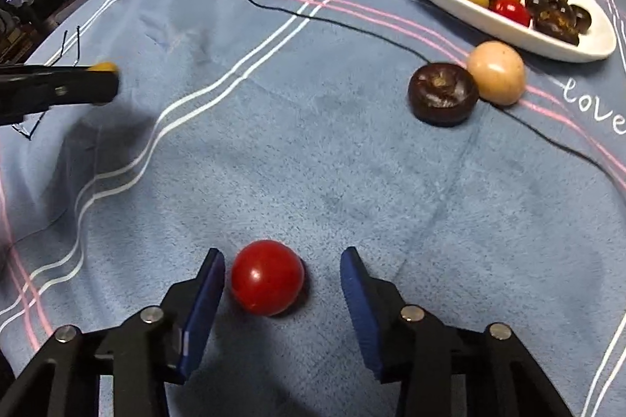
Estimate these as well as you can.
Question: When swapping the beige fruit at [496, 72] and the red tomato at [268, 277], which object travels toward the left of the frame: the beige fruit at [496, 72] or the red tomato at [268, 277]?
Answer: the beige fruit

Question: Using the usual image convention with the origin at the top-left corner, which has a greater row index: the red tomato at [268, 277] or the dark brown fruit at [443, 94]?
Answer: the red tomato

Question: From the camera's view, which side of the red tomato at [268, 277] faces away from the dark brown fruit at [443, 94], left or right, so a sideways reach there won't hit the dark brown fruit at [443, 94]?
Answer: left

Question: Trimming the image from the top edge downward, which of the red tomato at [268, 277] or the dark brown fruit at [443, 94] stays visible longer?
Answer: the red tomato

